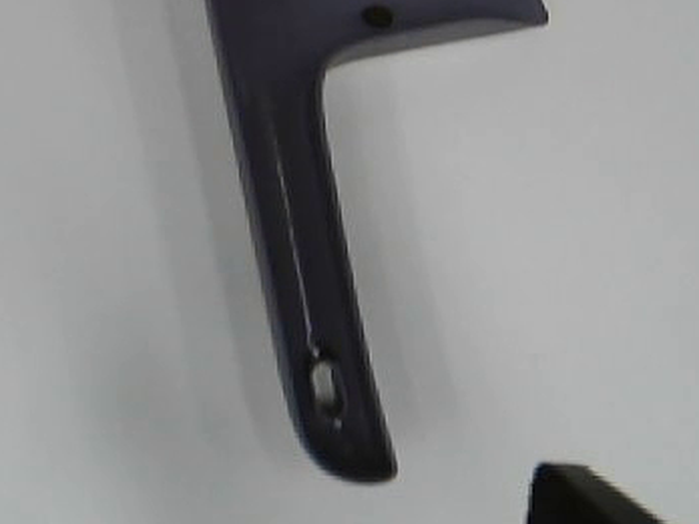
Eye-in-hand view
Input: How far is it from the surface at (246, 179) over to the surface at (398, 135)? Measure in inches.
Output: 2.3 in
Input: Estimate depth: the surface at (535, 247). Measure in inches.
Output: 14.4 in
Input: Looking at this photo, what's the depth of the surface at (260, 326)? Measure in inches.
Output: 13.6 in
Input: Where along the depth axis is the surface at (398, 135), counting from the camera? Measure in inches.
Output: 14.2 in
Input: Depth estimate for the surface at (605, 368), please. Measure in inches.
Output: 14.5 in
Input: The surface at (535, 247) from the surface at (71, 332), distance? Measure in inches.
Output: 6.6 in
